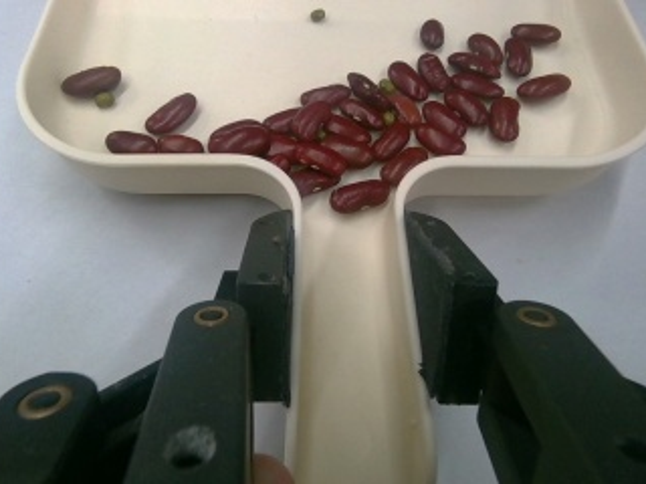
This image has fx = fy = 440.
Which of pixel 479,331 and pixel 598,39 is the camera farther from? pixel 598,39
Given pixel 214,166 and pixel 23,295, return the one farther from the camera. pixel 23,295
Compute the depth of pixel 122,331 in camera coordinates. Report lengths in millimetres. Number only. 114
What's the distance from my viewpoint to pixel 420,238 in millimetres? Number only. 86
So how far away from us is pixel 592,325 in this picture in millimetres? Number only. 122
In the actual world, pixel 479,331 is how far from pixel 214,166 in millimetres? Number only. 61
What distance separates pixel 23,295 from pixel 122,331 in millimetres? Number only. 30
